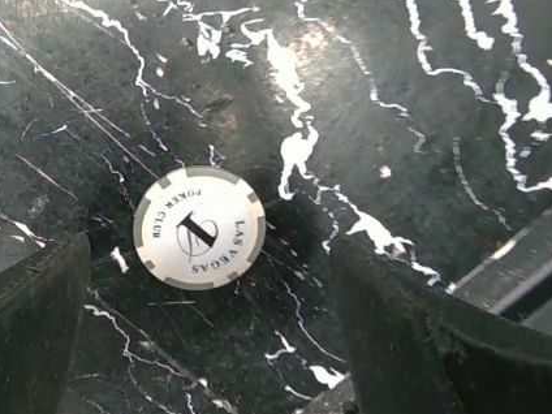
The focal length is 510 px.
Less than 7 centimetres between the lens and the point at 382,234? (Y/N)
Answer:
N
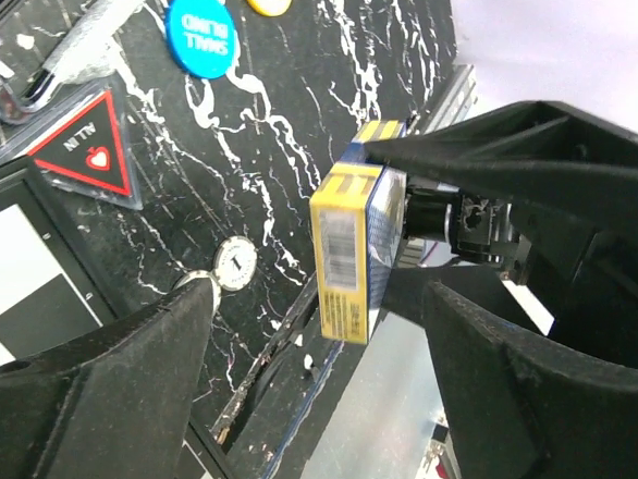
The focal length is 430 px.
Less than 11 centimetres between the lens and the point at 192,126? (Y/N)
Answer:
N
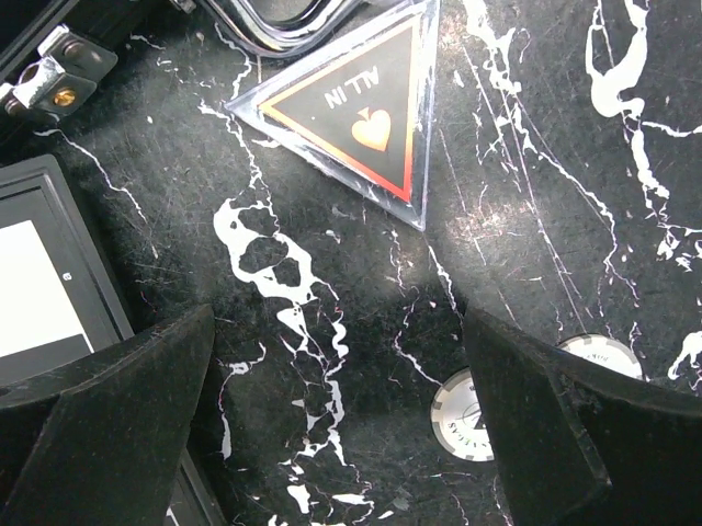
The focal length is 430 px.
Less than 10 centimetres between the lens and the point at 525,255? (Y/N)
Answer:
N
